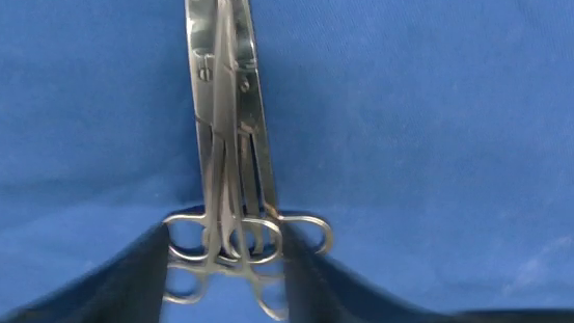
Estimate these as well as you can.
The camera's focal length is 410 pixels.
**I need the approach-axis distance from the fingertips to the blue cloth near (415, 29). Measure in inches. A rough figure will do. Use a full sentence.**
The along-axis distance from the fingertips to the blue cloth works out to 1 inch.

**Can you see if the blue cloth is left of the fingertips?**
No

